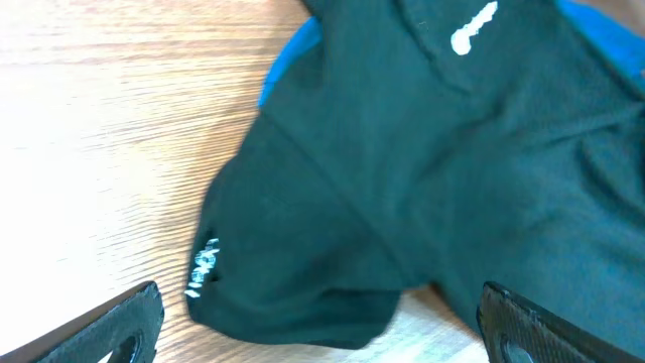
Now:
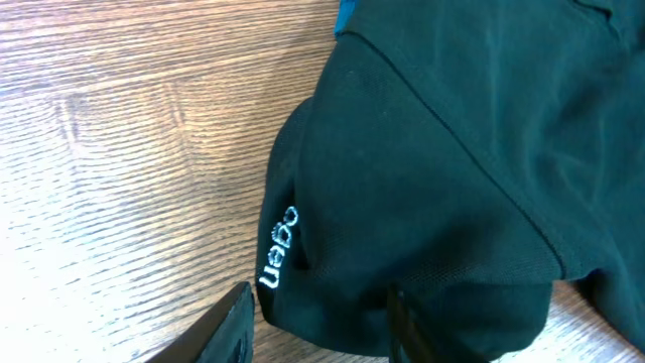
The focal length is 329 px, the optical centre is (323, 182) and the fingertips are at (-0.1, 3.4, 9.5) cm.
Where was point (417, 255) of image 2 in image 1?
[301, 272]
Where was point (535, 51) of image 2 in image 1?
[407, 125]
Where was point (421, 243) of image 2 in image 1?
[305, 264]
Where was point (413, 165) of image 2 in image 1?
[302, 210]
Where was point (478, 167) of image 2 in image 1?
[352, 212]
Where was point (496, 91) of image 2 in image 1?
[371, 154]
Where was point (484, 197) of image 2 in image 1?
[353, 231]
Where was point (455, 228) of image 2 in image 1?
[330, 253]
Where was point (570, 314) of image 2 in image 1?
[437, 317]
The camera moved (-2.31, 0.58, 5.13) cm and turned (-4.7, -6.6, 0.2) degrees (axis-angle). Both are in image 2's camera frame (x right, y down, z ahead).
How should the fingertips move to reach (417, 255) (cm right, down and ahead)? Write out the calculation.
In image 1: (301, 272)
Lens distortion: small
Corrected for the turn = (301, 272) rotated by (4.7, 6.6, -0.2) degrees = (339, 243)
Parallax in x = 339 - 417 = -78 px
Pixels from centre = 339 - 323 = 16 px
Depth = (focal length × move right - pixels from centre × move ahead) / parallax = (329 × (-2.31) - 16 × 5.13) / (-78) = (-759.99 - 82.08) / (-78) = -842.07 / (-78) = 10.8 cm
Right of the camera = (x - centre x) × depth / focal length = (417 - 323) × 10.8 / 329 = 3.1 cm
Down from the camera = (y - centre y) × depth / focal length = (255 - 182) × 10.8 / 329 = 2.4 cm
Offset = (right, down, depth) - fingertips = (3.1, 2.4, 10.8) - (-0.1, 3.4, 9.5) = (3.2, -1.0, 1.3) cm
Is that point where the fingertips would close? no
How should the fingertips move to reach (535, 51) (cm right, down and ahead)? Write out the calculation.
In image 1: (407, 125)
Lens distortion: small
Corrected for the turn = (407, 125) rotated by (4.7, 6.6, -0.2) degrees = (451, 94)
Parallax in x = 451 - 535 = -84 px
Pixels from centre = 451 - 323 = 128 px
Depth = (focal length × move right - pixels from centre × move ahead) / parallax = (329 × (-2.31) - 128 × 5.13) / (-84) = (-759.99 - 656.64) / (-84) = -1416.63 / (-84) = 16.9 cm
Right of the camera ≈ 11.1 cm
Down from the camera ≈ -6.8 cm
Offset = (right, down, depth) - fingertips = (11.1, -6.8, 16.9) - (-0.1, 3.4, 9.5) = (11.2, -10.2, 7.4) cm
Is that point where the fingertips would close? no
